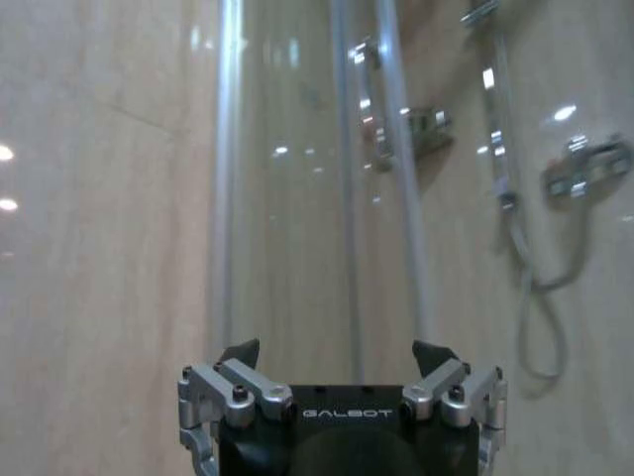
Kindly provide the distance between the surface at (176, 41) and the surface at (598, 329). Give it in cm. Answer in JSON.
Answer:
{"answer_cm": 122.9}
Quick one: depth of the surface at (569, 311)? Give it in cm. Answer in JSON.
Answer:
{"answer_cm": 91.0}
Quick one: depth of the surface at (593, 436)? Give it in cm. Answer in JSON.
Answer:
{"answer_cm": 83.6}
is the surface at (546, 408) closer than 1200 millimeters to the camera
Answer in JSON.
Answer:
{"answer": true}
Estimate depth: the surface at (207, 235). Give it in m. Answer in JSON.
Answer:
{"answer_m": 0.723}
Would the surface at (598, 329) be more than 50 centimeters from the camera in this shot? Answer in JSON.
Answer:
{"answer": true}
